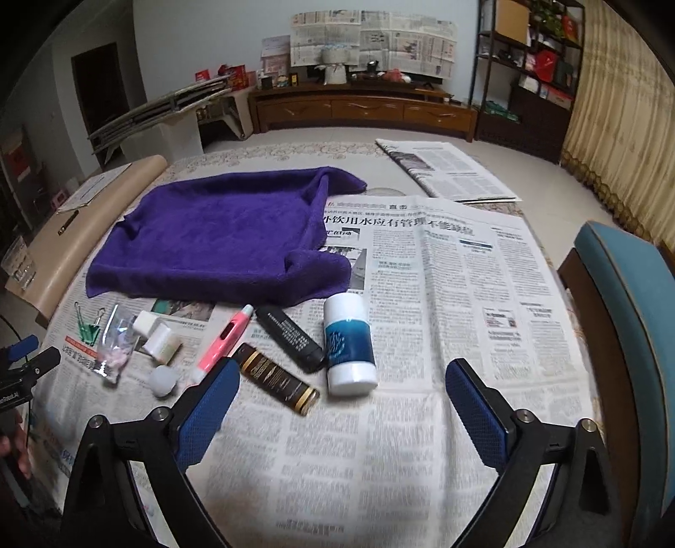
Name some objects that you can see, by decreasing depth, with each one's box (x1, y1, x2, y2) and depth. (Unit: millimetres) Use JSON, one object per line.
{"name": "wooden tv cabinet", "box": [248, 83, 477, 142], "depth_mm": 1610}
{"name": "newspaper", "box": [375, 139, 520, 204], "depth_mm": 423}
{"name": "purple towel", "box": [86, 167, 367, 306], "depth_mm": 301}
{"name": "newspaper", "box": [31, 196, 592, 548], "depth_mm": 257}
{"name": "pink pen", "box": [191, 305, 254, 384], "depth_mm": 202}
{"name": "round white cap", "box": [324, 293, 368, 326], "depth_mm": 201}
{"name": "round white cap", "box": [132, 311, 159, 338], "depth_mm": 198}
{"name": "small white bottle", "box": [133, 311, 181, 365], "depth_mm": 189}
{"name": "dark brown tube", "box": [232, 343, 320, 416], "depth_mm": 182}
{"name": "round white cap", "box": [148, 365, 179, 398], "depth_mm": 172}
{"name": "white and blue bottle", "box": [324, 293, 378, 396], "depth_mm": 169}
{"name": "round white cap", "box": [327, 361, 378, 396], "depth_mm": 166}

